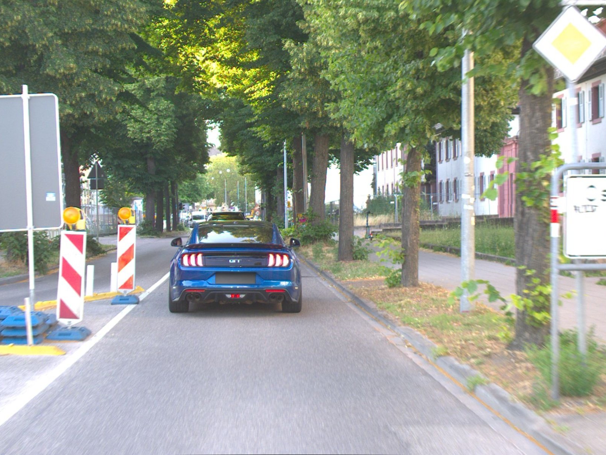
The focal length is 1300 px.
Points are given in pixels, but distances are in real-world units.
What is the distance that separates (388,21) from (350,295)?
5.43 m

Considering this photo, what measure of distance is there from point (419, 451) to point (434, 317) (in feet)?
28.5

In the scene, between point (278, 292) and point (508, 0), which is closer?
point (508, 0)

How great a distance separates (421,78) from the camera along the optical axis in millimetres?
20088

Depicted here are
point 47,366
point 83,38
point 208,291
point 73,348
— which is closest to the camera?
point 47,366

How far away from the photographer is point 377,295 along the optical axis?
21.1 meters

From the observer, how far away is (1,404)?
33.6 ft

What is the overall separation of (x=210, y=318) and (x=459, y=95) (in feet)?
17.8

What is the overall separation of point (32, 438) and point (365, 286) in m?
14.7

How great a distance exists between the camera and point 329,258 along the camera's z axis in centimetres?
3475

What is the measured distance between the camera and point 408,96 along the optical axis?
2055 centimetres

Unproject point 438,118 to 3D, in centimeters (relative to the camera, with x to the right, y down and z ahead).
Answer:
(215, -172, 2072)

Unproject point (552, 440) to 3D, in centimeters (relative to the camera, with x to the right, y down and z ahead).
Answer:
(161, 136, 843)

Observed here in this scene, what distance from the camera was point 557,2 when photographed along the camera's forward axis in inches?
410

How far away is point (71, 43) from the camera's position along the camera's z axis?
32462mm

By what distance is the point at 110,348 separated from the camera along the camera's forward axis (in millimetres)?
14255

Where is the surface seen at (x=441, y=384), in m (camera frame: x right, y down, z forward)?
(1.21, 1.36, 11.40)

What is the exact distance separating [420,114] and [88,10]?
1445 centimetres

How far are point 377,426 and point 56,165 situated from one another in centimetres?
750

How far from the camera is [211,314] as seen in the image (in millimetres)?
18601

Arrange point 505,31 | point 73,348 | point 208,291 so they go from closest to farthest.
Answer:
1. point 505,31
2. point 73,348
3. point 208,291

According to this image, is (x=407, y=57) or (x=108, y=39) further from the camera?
(x=108, y=39)

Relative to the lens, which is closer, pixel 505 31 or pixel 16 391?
pixel 16 391
